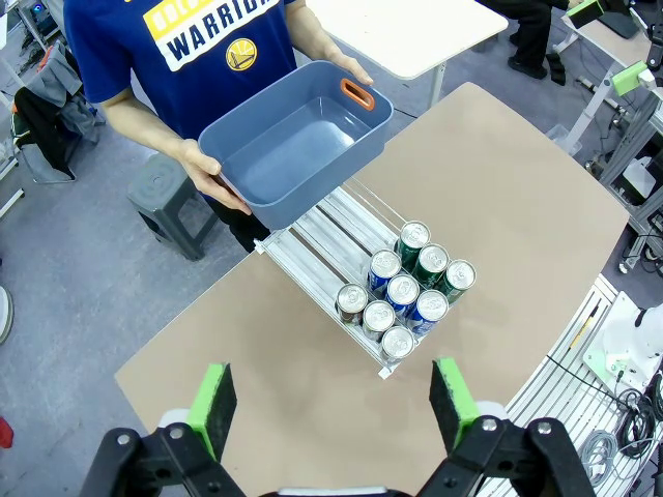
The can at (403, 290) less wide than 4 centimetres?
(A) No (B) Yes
A
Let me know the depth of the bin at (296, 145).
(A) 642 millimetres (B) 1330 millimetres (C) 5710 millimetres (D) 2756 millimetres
A
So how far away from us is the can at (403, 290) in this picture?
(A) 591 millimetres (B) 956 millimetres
A
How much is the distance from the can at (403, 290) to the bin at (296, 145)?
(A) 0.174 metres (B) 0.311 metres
B
